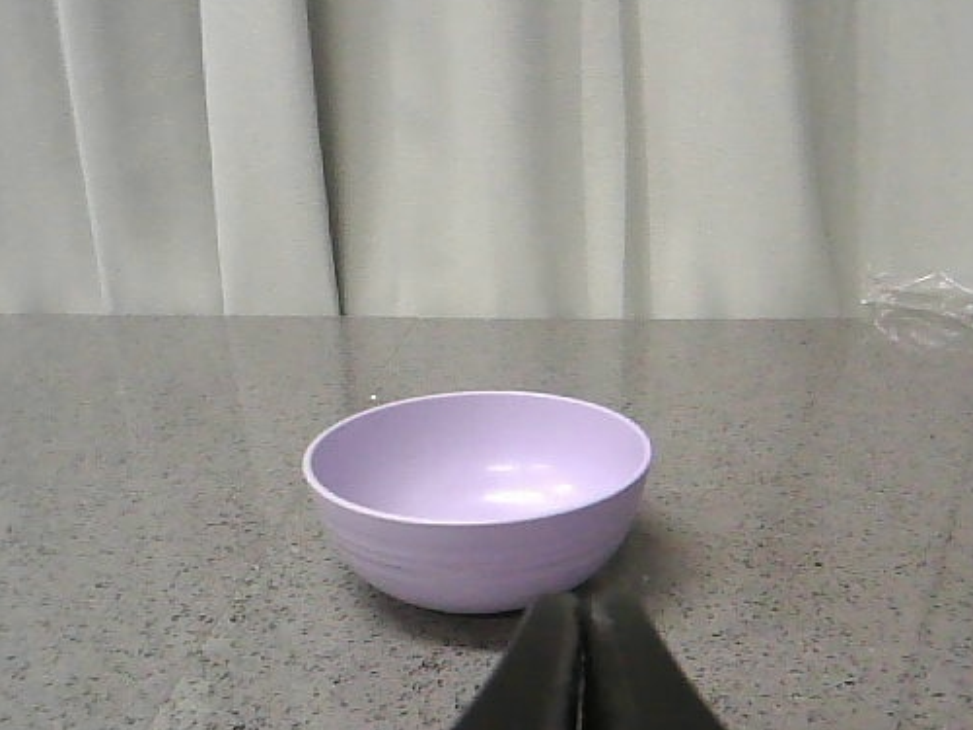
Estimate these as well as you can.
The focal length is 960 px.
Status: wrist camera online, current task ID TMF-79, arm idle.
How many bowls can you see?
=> Just one.
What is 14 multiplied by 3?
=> 42.
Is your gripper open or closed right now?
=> It looks closed.
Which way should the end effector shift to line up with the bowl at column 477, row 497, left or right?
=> left
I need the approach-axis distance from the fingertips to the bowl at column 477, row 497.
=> around 11.2 inches
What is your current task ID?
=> My current task ID is TMF-79.
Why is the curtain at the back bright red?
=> The curtain at the back isn't red; it's a pale, greyish white.
